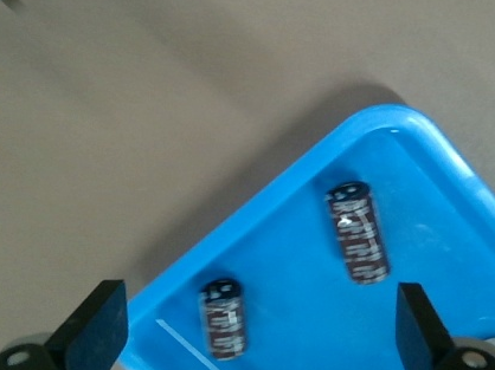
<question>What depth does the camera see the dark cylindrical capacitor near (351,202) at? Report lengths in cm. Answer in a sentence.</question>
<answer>The dark cylindrical capacitor near (351,202) lies at roughly 27.4 centimetres from the camera.</answer>
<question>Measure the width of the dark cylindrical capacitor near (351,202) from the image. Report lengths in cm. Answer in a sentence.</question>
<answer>To fit around the dark cylindrical capacitor near (351,202), the fingers should spread 2.6 centimetres.</answer>
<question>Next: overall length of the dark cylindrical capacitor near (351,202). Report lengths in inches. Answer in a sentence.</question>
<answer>Taking its longest dimension, the dark cylindrical capacitor near (351,202) measures about 2.5 inches.</answer>
